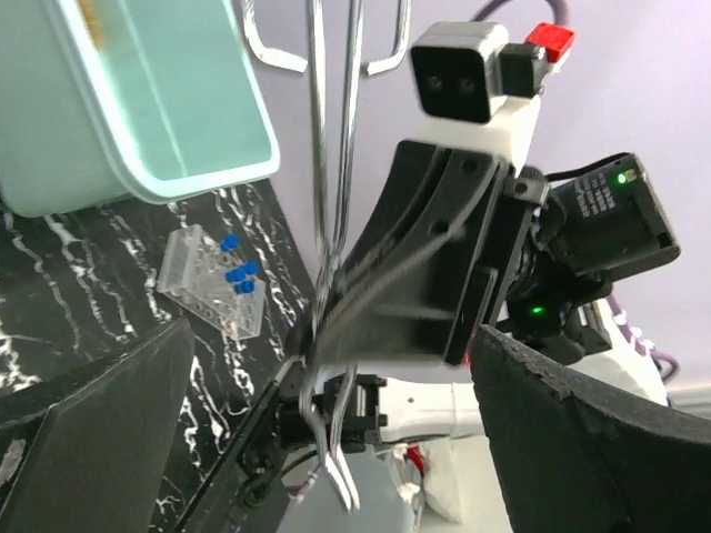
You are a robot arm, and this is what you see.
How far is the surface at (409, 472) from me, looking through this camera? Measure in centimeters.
Estimated at 106.9cm.

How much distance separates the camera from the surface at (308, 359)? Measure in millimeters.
Its depth is about 179mm.

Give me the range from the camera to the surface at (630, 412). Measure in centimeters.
It's roughly 8.0cm from the lens.

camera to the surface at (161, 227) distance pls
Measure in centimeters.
Around 50.2cm.

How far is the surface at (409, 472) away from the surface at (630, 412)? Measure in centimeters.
It's about 108.3cm.

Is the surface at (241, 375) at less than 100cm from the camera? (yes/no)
Yes.

